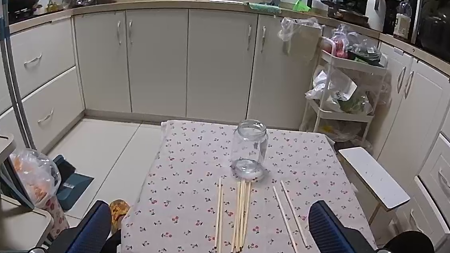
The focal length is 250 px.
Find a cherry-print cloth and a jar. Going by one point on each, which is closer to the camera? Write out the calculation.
Cherry-print cloth: at (169, 226), depth: about 44.4 cm
Jar: at (249, 147), depth: about 55.4 cm
Compare the depths: 44.4 < 55.4
Closer to the camera: cherry-print cloth
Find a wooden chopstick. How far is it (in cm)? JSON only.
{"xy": [284, 188], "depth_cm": 55.5}
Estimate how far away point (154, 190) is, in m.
0.53
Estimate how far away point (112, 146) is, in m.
1.37
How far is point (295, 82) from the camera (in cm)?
131.9
